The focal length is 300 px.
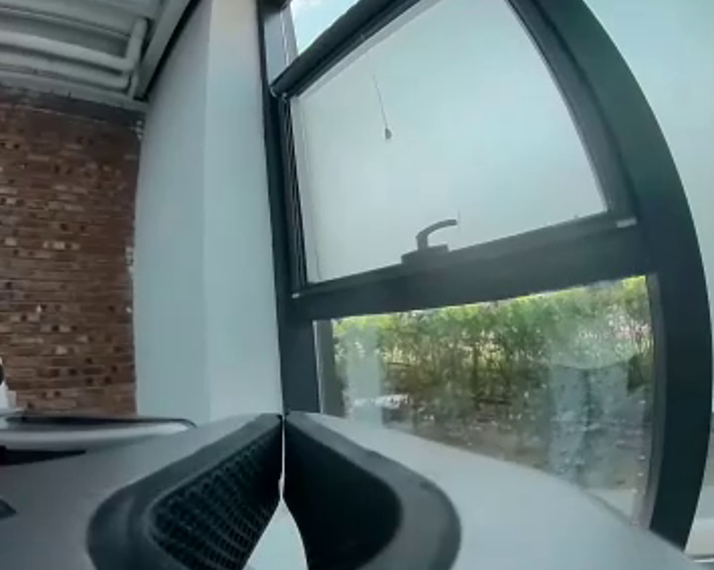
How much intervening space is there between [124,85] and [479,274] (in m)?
2.124

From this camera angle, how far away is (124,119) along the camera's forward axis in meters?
1.482

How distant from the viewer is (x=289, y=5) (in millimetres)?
1082

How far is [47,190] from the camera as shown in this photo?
1104mm

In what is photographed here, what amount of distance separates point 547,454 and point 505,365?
8.33 inches

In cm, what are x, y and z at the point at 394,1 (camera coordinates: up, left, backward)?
(80.4, -15.0, -68.2)

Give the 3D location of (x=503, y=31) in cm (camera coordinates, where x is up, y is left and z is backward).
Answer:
(56.4, -36.6, -55.9)

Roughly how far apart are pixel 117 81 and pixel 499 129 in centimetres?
204.1

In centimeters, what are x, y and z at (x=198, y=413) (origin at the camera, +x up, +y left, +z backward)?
(-39.0, 44.6, -77.8)

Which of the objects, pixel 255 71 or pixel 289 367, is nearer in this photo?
pixel 289 367

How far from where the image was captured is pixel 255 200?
932 millimetres

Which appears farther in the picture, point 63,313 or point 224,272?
point 63,313

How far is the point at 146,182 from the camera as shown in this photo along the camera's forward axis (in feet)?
4.459

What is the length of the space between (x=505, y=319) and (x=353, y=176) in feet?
1.784

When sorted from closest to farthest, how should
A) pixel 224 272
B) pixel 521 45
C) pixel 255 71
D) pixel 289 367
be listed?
pixel 521 45 → pixel 224 272 → pixel 289 367 → pixel 255 71

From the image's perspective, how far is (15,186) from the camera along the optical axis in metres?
0.954

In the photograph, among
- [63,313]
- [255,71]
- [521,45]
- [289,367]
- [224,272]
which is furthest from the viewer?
[63,313]

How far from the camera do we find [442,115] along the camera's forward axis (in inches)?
26.60

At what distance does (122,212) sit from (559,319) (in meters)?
2.077

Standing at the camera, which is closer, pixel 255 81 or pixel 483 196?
pixel 483 196

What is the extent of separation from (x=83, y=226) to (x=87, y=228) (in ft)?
0.087

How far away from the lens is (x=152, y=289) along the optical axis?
115.6 cm

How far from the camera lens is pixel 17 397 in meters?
0.897
